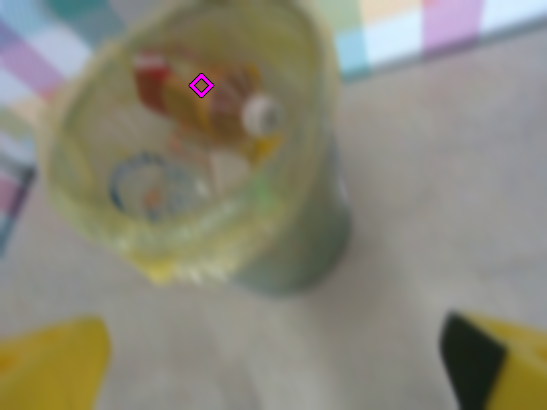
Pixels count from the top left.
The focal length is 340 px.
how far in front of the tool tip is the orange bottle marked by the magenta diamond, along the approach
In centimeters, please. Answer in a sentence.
Along the tool axis, the orange bottle marked by the magenta diamond sits beyond the tool tip by 21.9 cm.
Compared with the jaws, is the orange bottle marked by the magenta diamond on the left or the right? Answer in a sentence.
To center on the orange bottle marked by the magenta diamond, the arm must translate left.
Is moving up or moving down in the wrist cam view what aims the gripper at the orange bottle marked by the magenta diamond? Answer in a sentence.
The gripper, to aim squarely at the orange bottle marked by the magenta diamond, must move in the image up.
